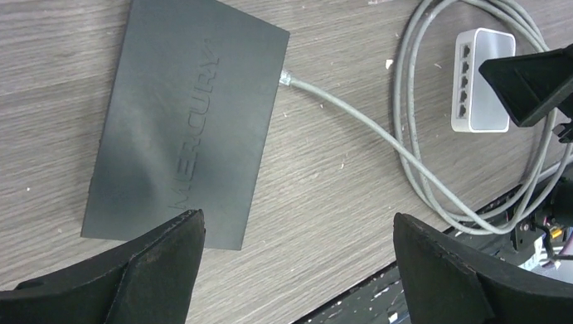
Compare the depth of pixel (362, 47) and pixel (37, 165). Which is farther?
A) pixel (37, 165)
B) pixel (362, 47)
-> B) pixel (362, 47)
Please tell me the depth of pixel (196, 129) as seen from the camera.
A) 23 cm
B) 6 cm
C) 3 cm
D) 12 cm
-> A) 23 cm
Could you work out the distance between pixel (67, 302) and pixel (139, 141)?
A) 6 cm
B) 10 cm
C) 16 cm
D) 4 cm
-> C) 16 cm
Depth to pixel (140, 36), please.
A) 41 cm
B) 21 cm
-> B) 21 cm
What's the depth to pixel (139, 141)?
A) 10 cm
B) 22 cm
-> B) 22 cm
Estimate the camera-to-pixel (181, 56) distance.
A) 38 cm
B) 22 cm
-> B) 22 cm
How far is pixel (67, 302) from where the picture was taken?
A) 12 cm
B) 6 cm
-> B) 6 cm
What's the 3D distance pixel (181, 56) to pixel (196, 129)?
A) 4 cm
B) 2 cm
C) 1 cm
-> A) 4 cm
